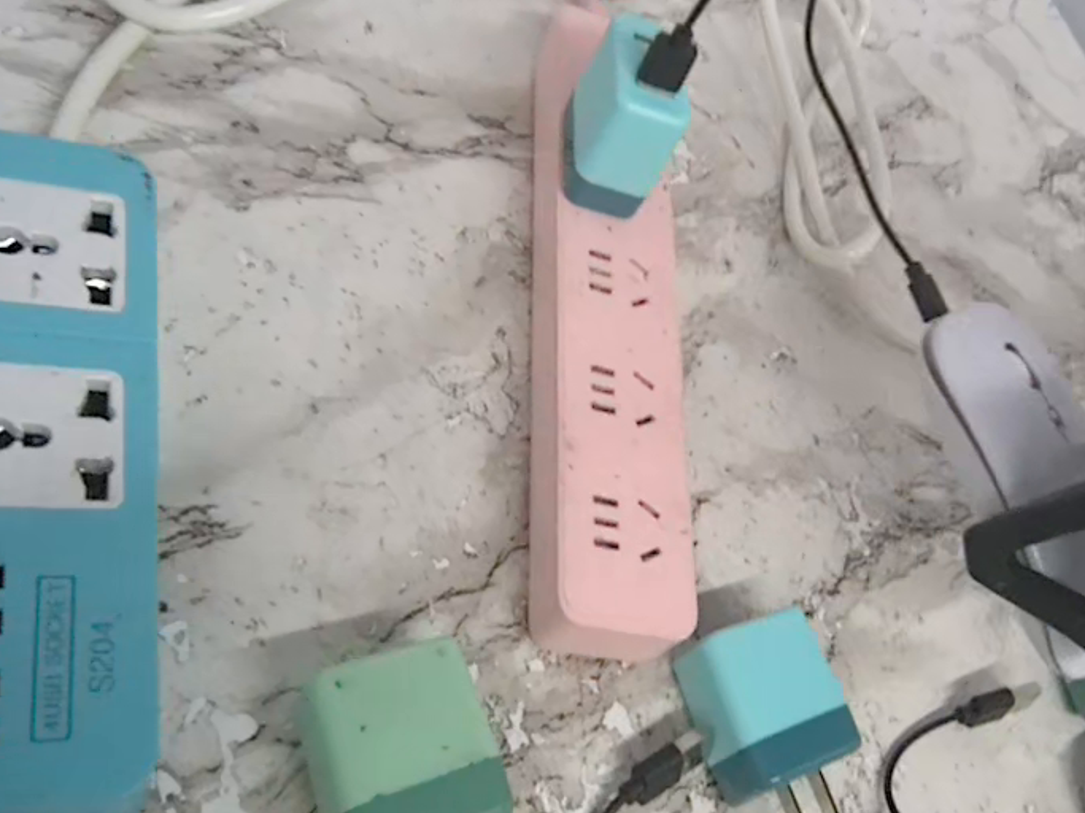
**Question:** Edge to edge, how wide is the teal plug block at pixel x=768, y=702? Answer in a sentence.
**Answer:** That'd be about 0.043 m.

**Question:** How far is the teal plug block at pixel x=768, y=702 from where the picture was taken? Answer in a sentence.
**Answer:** It's about 0.305 m away.

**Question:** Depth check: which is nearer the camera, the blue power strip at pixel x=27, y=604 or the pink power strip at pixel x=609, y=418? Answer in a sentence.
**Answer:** The blue power strip sits closer.

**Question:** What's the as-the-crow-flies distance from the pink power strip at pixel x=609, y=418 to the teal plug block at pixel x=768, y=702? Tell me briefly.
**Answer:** Best guess: 0.090 m.

